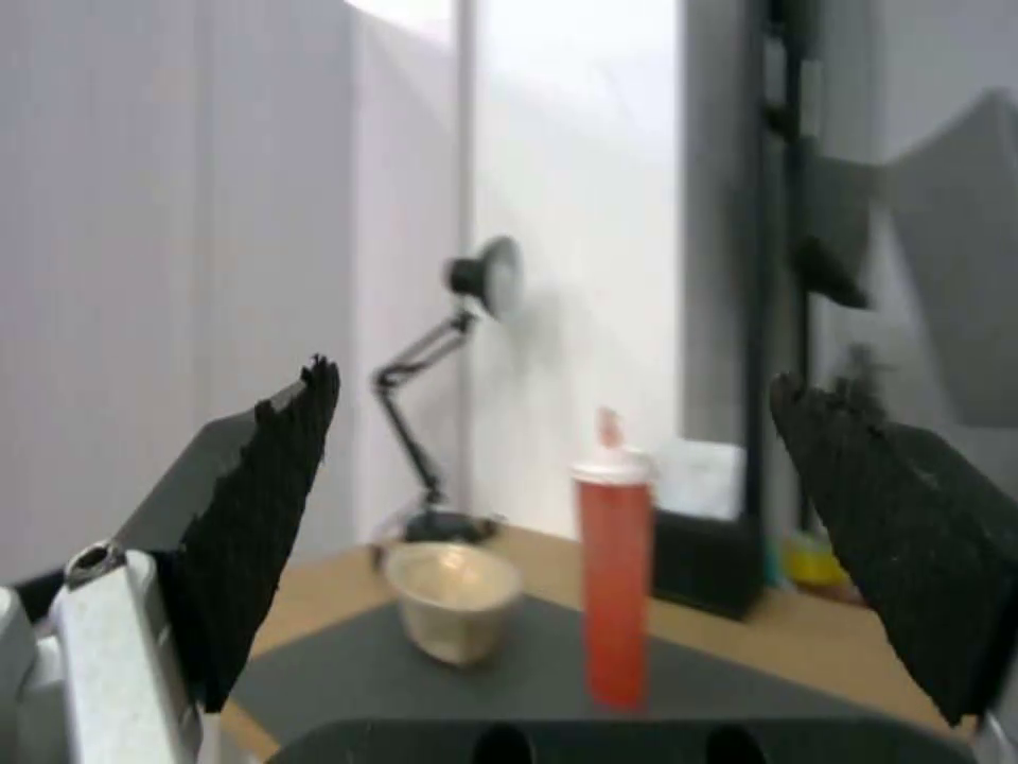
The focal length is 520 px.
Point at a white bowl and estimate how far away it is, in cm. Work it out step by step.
Pixel: (443, 576)
Endpoints: (420, 647), (467, 546)
Span in pixels = sqrt((467 - 420)**2 + (647 - 546)**2) = 111 px
Physical span ~ 14.5 cm
Distance = focal length * physical span / span in pixels = 520 * 14.5 / 111 = 67.9 cm
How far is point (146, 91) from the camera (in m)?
1.064
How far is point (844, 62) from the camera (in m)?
0.911
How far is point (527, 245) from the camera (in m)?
1.132
